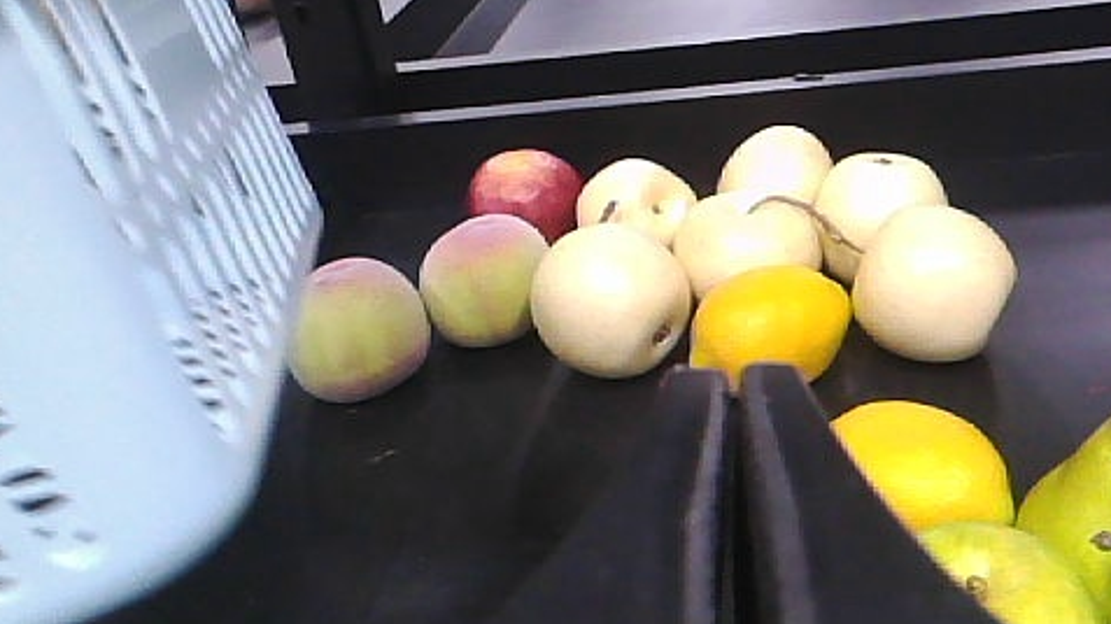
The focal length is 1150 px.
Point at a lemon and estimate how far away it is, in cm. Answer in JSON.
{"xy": [772, 315], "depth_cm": 57.0}
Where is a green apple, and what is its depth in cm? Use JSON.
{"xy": [1005, 566], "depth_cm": 37.9}
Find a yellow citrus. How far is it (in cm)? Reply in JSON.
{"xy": [932, 466], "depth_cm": 44.7}
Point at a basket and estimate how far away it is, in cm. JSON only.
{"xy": [152, 224], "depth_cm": 31.0}
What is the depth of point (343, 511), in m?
0.551
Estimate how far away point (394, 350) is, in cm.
62.7
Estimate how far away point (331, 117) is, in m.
0.877
